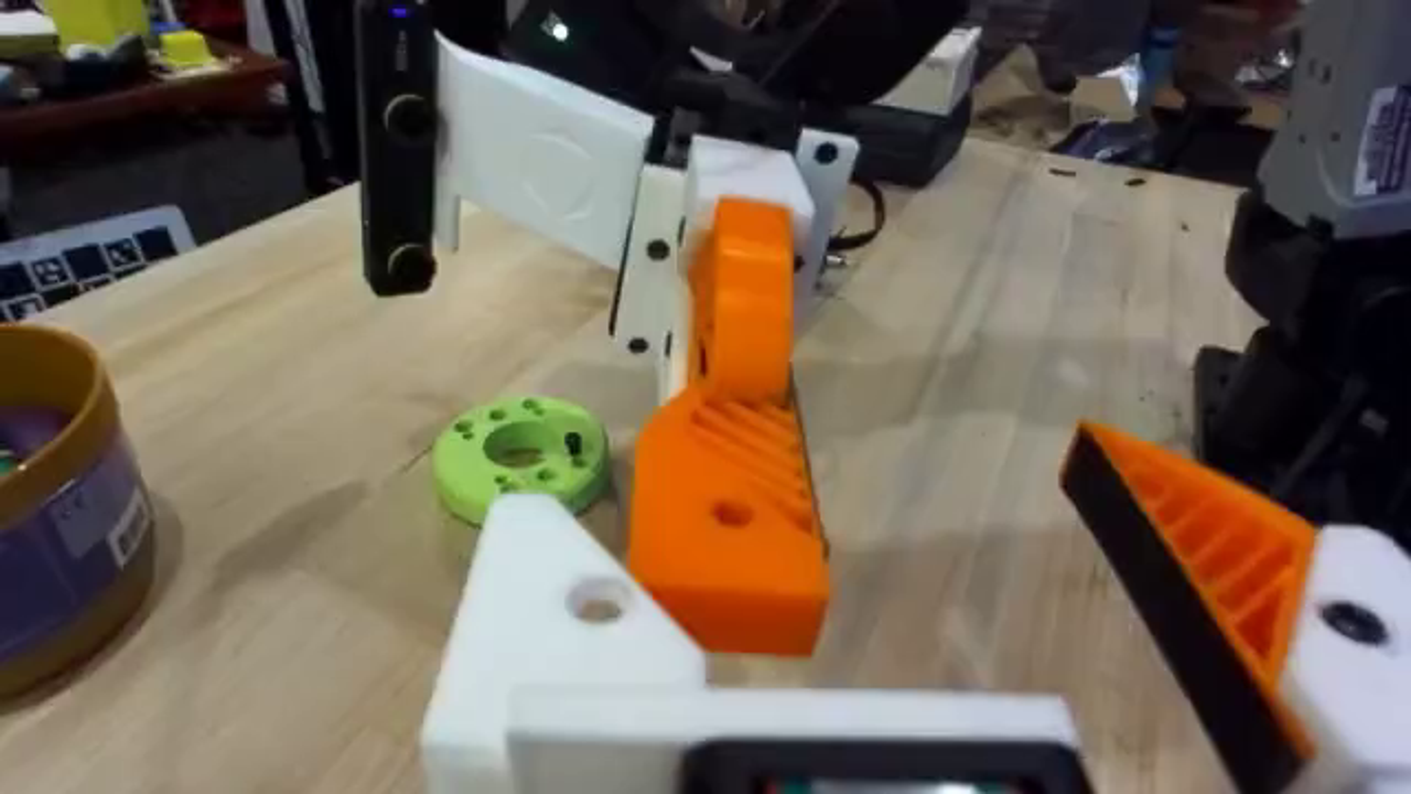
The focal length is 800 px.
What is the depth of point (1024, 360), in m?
0.535
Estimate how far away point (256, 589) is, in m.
0.354
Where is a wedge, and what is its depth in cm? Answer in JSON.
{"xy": [728, 477], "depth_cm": 17.1}
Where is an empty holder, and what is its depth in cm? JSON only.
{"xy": [466, 466], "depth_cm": 39.4}
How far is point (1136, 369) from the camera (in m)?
0.534
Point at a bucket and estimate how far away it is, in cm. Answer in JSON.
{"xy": [54, 530], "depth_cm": 28.4}
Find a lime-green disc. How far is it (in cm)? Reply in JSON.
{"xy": [525, 459], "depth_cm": 42.7}
